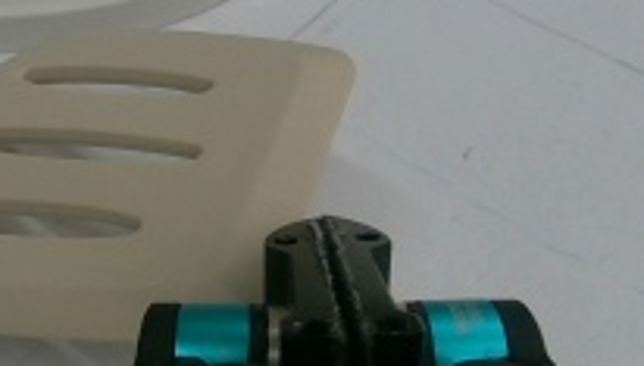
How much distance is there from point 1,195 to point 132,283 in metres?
0.04

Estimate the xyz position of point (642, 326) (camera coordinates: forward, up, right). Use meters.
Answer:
(0.156, -0.032, 0.070)

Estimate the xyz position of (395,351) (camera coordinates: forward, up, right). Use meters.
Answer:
(0.077, -0.019, 0.008)

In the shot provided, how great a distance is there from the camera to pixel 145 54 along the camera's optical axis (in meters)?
0.18

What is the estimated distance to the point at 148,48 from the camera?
0.18m

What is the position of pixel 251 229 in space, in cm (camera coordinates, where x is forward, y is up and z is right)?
(13.2, -0.9, -1.4)

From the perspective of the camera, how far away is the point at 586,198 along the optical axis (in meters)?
0.18

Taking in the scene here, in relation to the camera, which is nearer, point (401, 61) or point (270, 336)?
point (270, 336)

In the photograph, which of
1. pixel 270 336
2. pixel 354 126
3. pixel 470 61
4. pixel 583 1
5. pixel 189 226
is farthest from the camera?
pixel 583 1

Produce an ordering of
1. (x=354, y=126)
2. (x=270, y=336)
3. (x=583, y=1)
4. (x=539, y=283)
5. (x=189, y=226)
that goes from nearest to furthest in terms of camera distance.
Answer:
(x=270, y=336), (x=189, y=226), (x=539, y=283), (x=354, y=126), (x=583, y=1)

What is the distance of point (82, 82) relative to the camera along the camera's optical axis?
0.17 meters

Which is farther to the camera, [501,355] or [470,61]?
[470,61]

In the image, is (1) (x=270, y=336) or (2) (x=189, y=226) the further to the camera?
(2) (x=189, y=226)

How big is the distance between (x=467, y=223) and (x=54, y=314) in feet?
0.32

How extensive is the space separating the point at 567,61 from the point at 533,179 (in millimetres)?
49

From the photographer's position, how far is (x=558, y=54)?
0.21 metres

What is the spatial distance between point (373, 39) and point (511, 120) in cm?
4.5

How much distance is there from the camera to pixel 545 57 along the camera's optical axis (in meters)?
0.21

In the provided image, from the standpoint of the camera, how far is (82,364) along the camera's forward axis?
124 millimetres

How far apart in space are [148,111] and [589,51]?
130 mm

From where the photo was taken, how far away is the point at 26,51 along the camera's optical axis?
17.8 cm

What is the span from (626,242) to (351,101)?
0.08 m

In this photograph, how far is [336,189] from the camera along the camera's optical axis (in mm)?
168
